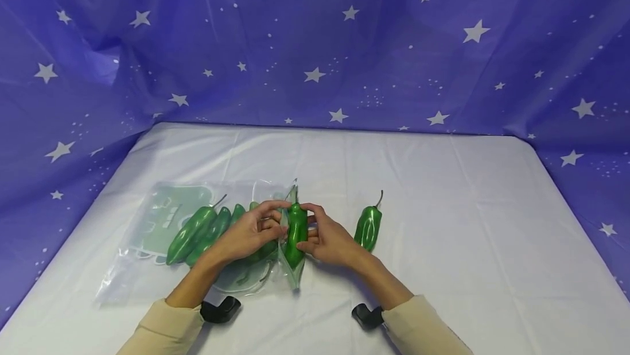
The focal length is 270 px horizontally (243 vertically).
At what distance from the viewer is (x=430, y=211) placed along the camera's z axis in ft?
1.806

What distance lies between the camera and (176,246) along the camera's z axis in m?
0.483

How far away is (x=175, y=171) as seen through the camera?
626 mm

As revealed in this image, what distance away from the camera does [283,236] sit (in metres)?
0.447

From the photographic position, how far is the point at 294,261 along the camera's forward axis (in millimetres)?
462

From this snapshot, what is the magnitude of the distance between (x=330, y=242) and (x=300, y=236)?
79 mm

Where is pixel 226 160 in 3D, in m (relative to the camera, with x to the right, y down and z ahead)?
(-0.209, -0.045, 0.651)

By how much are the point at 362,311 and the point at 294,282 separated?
116 mm

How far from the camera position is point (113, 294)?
452 mm

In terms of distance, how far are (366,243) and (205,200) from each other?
339 millimetres

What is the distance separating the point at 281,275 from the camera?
464mm

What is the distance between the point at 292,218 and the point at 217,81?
372mm

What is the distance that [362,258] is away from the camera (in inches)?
15.48

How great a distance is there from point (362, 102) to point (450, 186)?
11.55 inches

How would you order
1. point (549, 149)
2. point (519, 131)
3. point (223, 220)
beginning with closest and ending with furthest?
1. point (223, 220)
2. point (549, 149)
3. point (519, 131)

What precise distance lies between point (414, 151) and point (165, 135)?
62.4 cm

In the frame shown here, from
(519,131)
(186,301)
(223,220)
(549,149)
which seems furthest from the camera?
(519,131)

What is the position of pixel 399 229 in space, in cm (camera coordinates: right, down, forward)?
(16.8, 11.6, 52.8)

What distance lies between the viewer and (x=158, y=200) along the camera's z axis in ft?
1.845

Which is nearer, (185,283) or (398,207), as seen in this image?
(185,283)

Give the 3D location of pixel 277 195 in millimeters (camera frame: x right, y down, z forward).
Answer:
(-77, 41, 568)

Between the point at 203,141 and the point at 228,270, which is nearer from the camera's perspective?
the point at 228,270

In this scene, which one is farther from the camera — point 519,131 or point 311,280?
point 519,131
